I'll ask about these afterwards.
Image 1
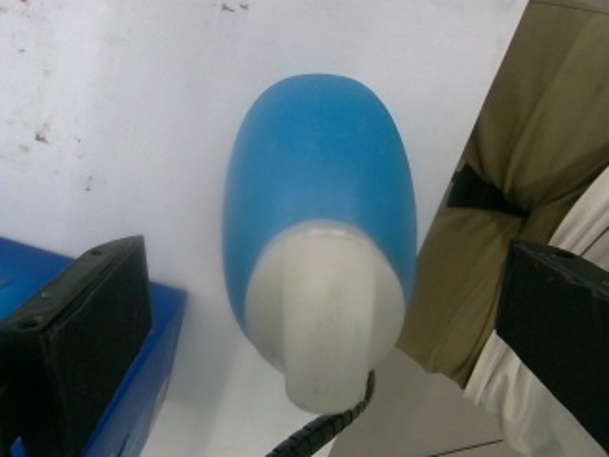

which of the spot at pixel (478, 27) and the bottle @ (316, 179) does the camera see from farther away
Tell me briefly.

That would be the spot at pixel (478, 27).

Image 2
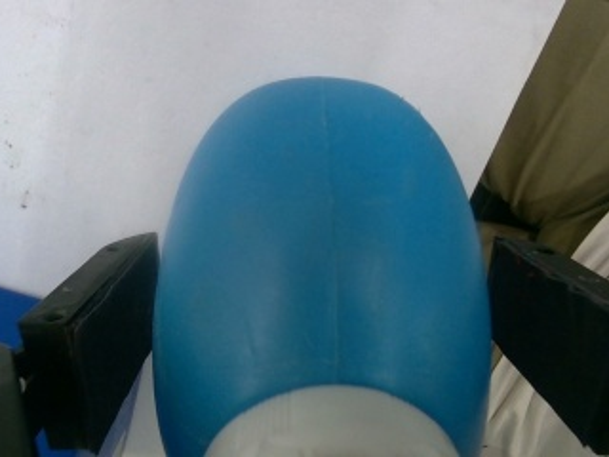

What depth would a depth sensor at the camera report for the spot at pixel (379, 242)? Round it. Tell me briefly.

Roughly 7 centimetres.

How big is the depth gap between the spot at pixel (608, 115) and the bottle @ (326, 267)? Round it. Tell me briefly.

25 centimetres farther.

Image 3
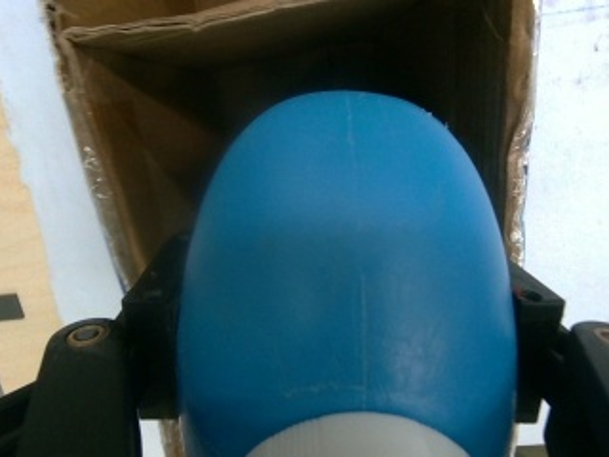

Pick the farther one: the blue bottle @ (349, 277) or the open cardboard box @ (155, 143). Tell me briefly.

The open cardboard box is more distant.

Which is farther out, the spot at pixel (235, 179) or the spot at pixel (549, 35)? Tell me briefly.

The spot at pixel (549, 35) is the farther one.

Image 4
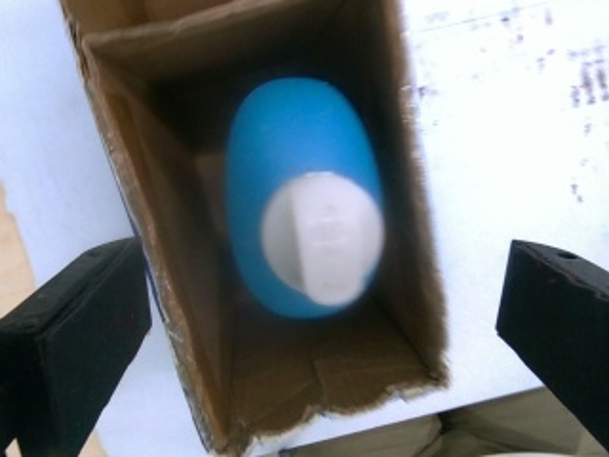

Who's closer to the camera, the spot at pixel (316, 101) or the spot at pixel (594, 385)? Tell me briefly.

The spot at pixel (594, 385) sits closer.

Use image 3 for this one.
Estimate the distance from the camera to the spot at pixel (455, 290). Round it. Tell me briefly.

Estimated at 7 centimetres.

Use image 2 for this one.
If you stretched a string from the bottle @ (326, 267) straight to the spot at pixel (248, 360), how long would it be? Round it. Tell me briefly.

~2 centimetres

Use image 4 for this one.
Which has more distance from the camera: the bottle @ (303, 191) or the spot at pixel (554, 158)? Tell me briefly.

It's the spot at pixel (554, 158).

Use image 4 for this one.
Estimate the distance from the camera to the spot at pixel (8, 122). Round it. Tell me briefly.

28 centimetres.

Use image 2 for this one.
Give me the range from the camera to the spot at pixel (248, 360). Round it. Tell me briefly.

The camera is 6 centimetres from the spot at pixel (248, 360).

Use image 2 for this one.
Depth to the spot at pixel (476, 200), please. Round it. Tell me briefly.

The camera is 46 centimetres from the spot at pixel (476, 200).

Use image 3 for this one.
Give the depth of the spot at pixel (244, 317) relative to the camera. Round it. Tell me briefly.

It's about 7 centimetres away.

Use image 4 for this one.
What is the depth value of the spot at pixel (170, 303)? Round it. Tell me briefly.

About 14 centimetres.

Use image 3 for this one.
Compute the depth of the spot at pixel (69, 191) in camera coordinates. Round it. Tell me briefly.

The spot at pixel (69, 191) sits about 27 centimetres away.

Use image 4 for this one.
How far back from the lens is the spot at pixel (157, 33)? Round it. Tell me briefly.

Somewhere near 13 centimetres.

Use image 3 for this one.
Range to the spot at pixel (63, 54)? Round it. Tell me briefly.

I'd say 9 centimetres.

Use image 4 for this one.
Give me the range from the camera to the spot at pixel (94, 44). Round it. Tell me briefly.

Somewhere near 12 centimetres.

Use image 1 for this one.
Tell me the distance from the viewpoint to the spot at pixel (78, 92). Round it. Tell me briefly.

It's roughly 25 centimetres from the lens.

